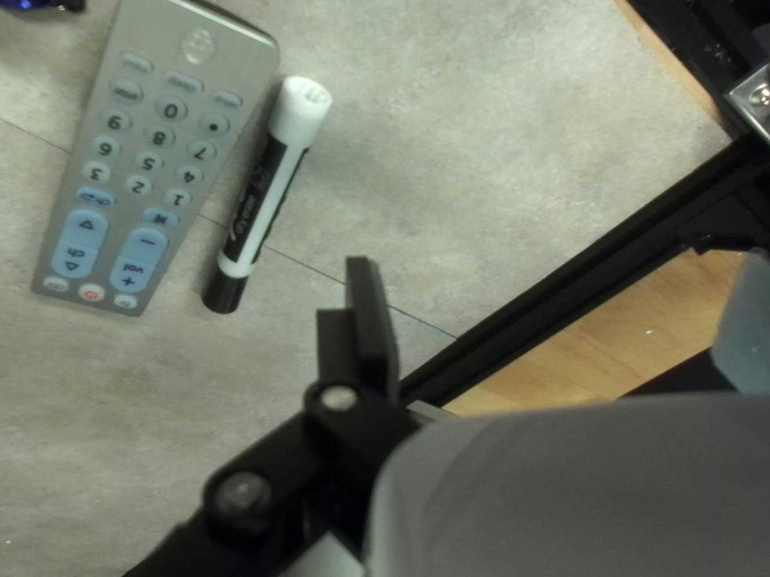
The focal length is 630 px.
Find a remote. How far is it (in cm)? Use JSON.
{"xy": [188, 61], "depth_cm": 18.9}
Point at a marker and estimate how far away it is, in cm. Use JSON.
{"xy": [304, 100], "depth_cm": 21.6}
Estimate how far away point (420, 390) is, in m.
0.360
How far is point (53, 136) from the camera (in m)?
0.236
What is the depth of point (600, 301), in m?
0.308
